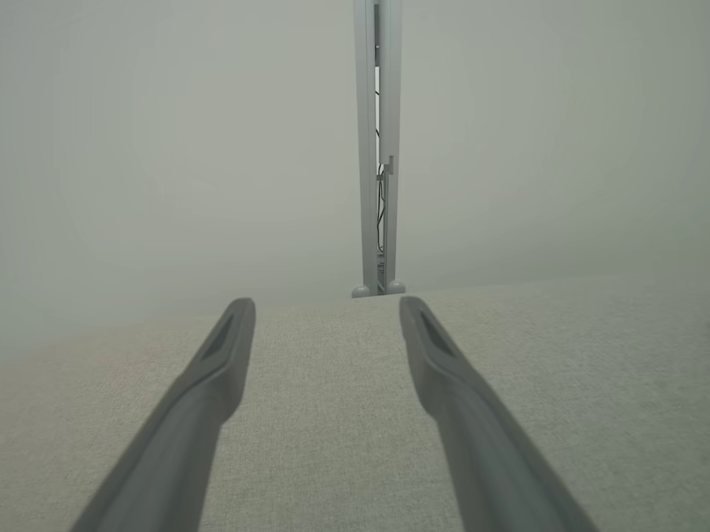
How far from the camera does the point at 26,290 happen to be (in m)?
0.71

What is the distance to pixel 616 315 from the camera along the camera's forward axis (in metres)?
0.42

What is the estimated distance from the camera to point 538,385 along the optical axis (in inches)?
12.22

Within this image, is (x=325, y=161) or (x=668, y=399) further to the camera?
(x=325, y=161)

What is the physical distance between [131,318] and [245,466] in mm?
654

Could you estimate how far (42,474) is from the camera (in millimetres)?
244

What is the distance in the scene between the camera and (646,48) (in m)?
0.67

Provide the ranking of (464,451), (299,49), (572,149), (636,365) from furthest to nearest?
(572,149) > (299,49) > (636,365) > (464,451)

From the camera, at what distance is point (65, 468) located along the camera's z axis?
248 mm

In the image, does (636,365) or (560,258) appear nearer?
(636,365)

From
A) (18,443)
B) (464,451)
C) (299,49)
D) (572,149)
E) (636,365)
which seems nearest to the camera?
(464,451)

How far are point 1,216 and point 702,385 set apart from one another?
3.484ft

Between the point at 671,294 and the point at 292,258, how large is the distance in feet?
1.98

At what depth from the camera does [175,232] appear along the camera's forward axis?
27.42 inches

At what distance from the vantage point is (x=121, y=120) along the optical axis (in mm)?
610

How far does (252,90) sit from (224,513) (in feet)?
2.03

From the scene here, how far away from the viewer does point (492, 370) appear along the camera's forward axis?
1.079 ft

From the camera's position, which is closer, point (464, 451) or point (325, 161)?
point (464, 451)

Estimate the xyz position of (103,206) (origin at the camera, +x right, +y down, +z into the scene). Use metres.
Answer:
(-0.482, -0.115, 0.662)

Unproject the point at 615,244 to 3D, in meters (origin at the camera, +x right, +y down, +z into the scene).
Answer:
(0.576, -0.046, 0.817)

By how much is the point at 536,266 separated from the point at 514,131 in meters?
0.30

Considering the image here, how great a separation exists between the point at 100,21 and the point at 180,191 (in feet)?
0.95

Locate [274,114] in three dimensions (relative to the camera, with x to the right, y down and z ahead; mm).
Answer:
(-141, -268, 637)
